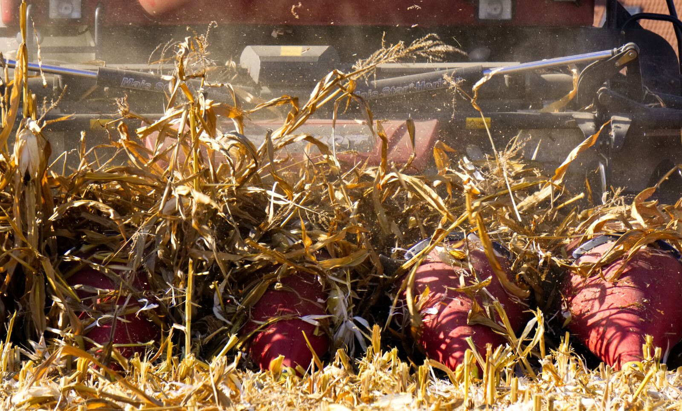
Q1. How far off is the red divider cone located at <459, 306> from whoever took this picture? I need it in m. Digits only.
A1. 3.40

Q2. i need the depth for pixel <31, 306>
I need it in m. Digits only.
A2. 3.40

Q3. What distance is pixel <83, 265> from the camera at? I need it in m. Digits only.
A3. 3.49

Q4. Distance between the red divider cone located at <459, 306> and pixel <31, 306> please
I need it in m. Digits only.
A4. 1.44

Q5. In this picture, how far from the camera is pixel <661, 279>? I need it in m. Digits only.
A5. 3.43

